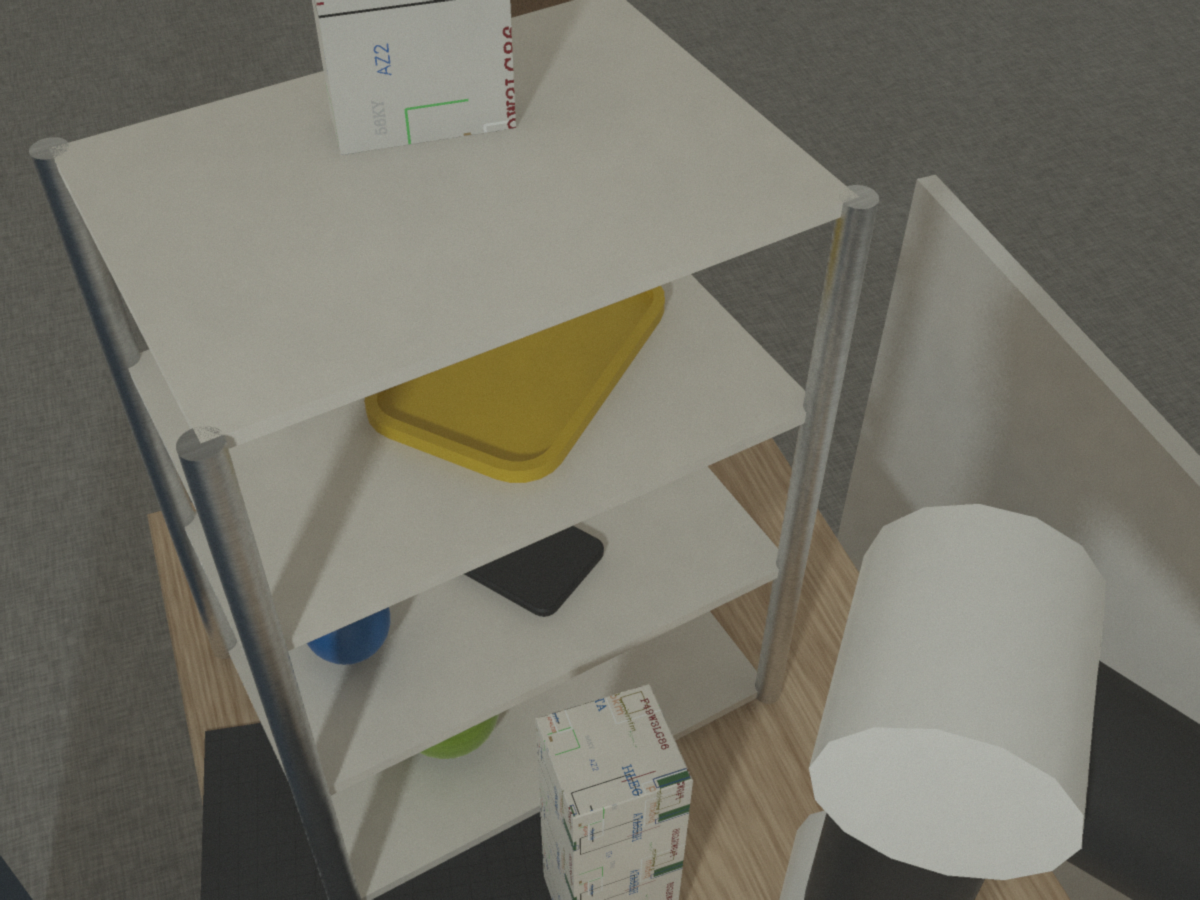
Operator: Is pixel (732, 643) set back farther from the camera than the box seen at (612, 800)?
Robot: Yes
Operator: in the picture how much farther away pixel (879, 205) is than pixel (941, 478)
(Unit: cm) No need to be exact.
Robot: 128 cm
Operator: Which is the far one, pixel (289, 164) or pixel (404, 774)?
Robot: Pixel (404, 774)
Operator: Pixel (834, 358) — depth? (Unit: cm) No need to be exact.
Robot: 75 cm
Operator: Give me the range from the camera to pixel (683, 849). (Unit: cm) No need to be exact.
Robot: 80 cm
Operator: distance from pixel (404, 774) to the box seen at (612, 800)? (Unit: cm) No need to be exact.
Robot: 28 cm
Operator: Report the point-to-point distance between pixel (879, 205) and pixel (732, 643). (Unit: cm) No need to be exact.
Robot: 175 cm
